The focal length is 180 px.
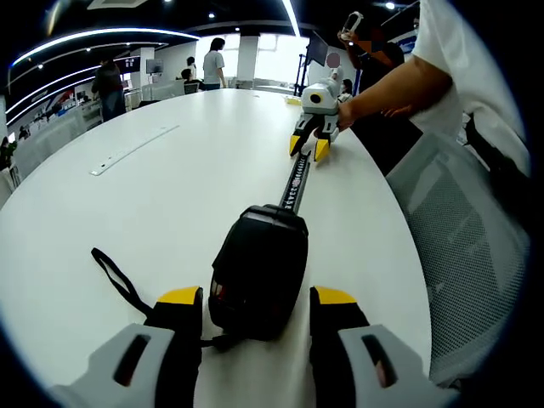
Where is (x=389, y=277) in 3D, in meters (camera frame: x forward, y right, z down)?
(0.159, 0.145, 0.082)

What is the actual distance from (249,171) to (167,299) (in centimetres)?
23.4

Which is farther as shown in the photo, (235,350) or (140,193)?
(140,193)

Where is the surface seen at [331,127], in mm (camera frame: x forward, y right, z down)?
(333, 139, -169)

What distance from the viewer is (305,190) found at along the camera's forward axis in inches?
10.39

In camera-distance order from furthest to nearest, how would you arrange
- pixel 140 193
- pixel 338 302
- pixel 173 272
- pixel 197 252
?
1. pixel 140 193
2. pixel 197 252
3. pixel 173 272
4. pixel 338 302

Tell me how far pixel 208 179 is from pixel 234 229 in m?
0.192

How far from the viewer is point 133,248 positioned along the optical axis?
149mm

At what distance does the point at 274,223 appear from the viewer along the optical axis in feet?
0.287

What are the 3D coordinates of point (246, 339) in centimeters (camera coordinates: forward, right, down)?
(10.8, -1.4, 10.1)

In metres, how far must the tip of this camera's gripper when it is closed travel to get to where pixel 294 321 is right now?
0.041

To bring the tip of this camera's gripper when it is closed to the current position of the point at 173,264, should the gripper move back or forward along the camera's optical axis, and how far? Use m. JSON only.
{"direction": "forward", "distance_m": 0.031}

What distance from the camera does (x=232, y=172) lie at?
279 millimetres

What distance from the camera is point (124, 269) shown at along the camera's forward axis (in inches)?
5.05

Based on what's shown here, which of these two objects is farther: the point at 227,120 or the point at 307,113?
the point at 227,120

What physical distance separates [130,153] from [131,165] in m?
0.071

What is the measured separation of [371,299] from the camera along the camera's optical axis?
0.140 meters

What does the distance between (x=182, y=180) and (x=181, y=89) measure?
68.75 inches

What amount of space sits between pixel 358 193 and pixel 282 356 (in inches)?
10.77

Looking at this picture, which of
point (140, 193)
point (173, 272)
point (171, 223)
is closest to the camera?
point (173, 272)

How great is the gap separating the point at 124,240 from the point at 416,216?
454mm

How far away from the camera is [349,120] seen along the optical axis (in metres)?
0.361

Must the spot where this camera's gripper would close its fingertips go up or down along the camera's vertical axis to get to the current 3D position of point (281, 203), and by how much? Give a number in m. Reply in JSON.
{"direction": "up", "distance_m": 0.063}

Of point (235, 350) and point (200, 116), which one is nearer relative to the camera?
point (235, 350)

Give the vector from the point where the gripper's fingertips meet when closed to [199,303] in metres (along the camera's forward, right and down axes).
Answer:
(-0.024, -0.043, -0.001)

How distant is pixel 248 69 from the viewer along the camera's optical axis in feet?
14.188

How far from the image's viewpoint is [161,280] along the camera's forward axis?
0.435ft
